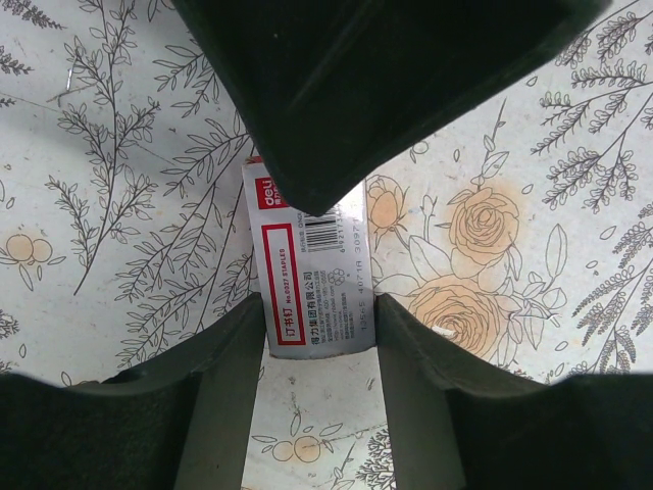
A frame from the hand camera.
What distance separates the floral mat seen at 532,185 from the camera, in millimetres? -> 145 mm
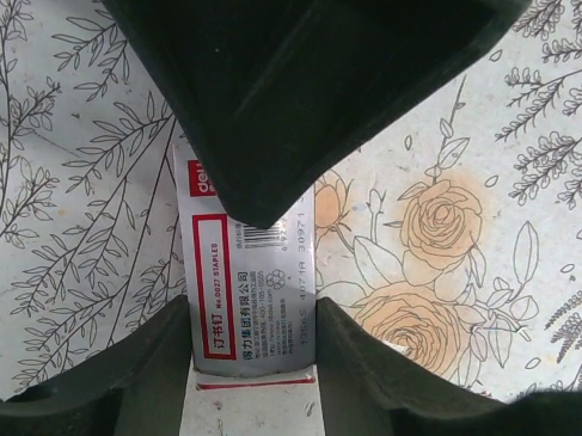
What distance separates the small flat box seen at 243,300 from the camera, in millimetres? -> 131 mm
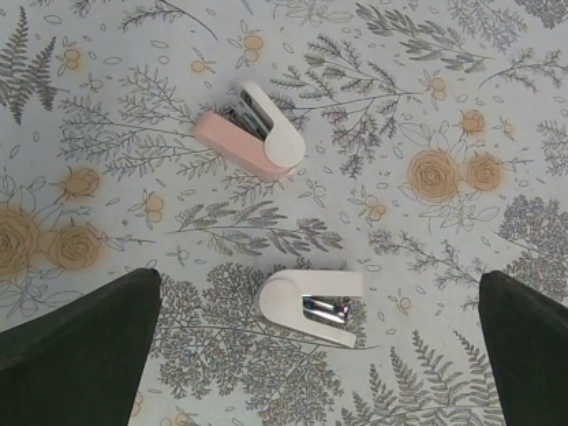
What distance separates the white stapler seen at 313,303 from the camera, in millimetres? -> 318 mm
